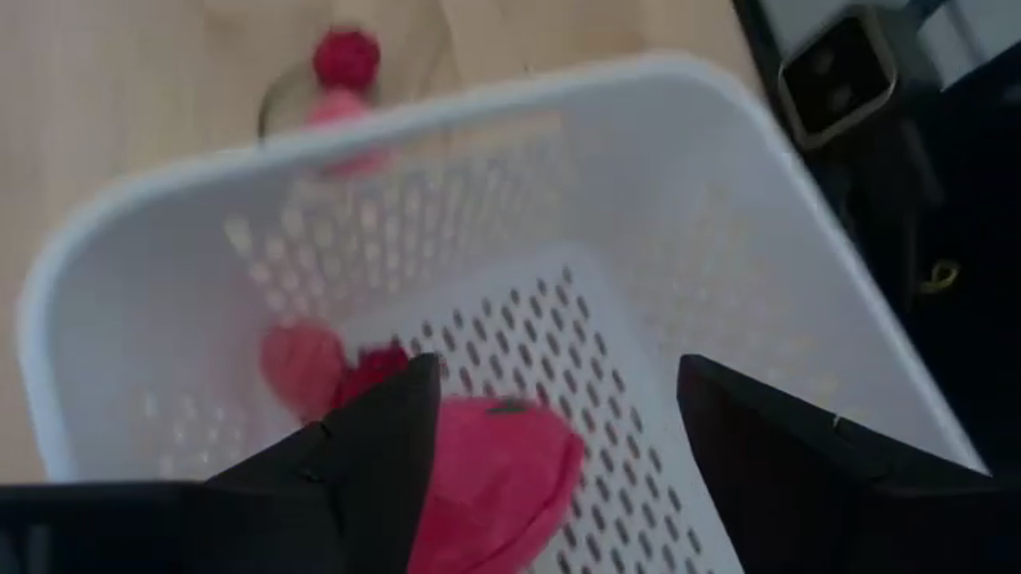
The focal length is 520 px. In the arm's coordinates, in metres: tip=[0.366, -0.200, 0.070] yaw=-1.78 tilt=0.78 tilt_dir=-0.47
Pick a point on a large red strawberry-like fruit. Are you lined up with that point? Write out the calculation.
Large red strawberry-like fruit: at (485, 488)
Going straight down, the gripper lands at: (500, 424)
Offset right in the picture ≈ -0.005 m
Offset up in the picture ≈ -0.019 m
Picture right, in the arm's axes = (cos(yaw), sin(yaw)) = (cos(-1.78), sin(-1.78)) = (-0.208, -0.978)
Picture up, in the arm's axes = (-sin(yaw), cos(yaw)) = (0.978, -0.208)
Move = offset right × picture right + offset up × picture up = -0.005 × (-0.208, -0.978) + (-0.019) × (0.978, -0.208) = (-0.018, 0.009) m
Goal = tip + move = (0.366, -0.200) + (-0.018, 0.009) = (0.348, -0.191) m
Distance to move = √((-0.018)² + 0.009²) = 0.02012 m
Lined up (within 0.02 m)? 0.02012 ≥ 0.02, so no
